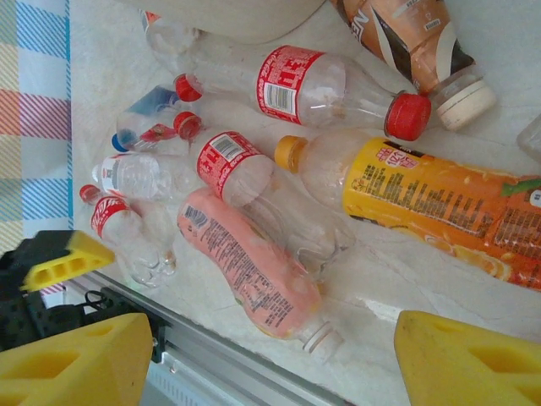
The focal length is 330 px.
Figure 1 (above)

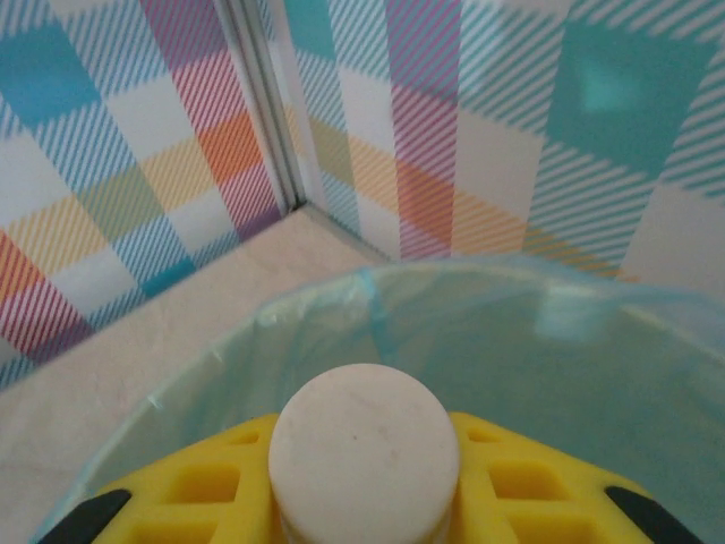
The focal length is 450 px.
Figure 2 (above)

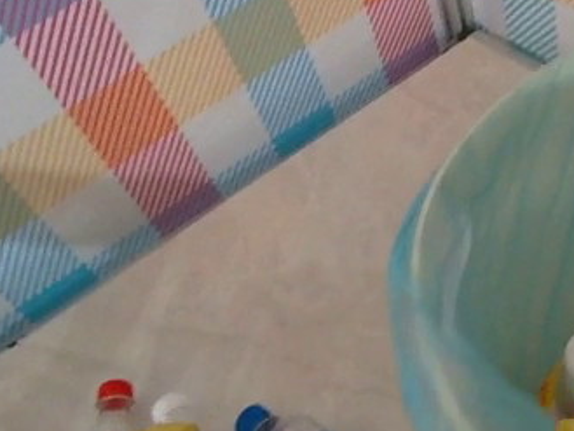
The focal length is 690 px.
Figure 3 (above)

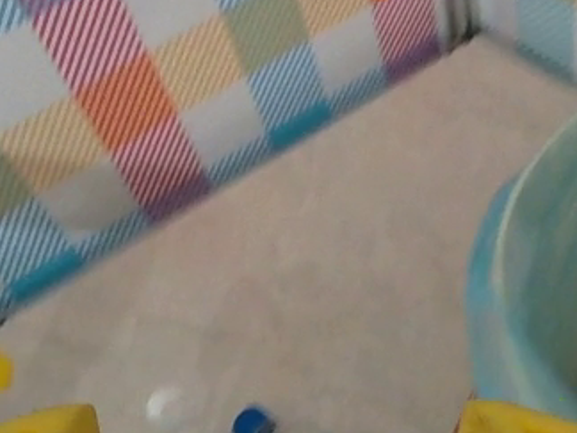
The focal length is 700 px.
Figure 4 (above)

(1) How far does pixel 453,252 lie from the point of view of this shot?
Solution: 64 cm
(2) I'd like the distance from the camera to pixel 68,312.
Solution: 72 cm
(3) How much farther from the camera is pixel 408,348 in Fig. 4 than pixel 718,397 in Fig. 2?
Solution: 43 cm
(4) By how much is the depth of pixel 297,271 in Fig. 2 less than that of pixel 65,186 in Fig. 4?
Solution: 11 cm
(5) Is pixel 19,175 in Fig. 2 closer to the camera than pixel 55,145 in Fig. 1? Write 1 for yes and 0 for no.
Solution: 1
